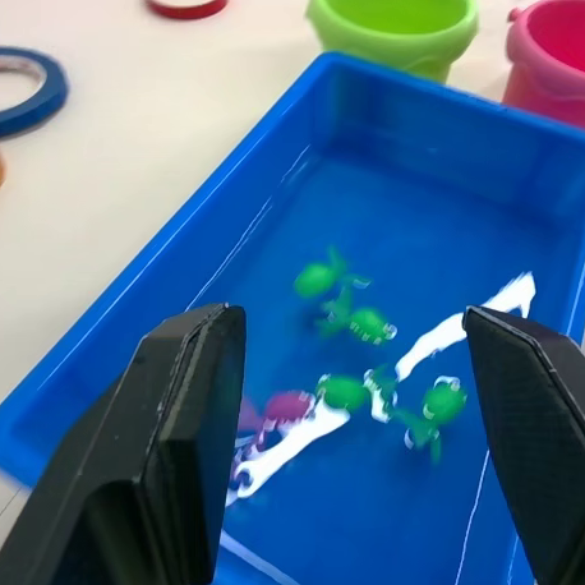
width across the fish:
1.5 cm
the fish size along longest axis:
2.2 cm
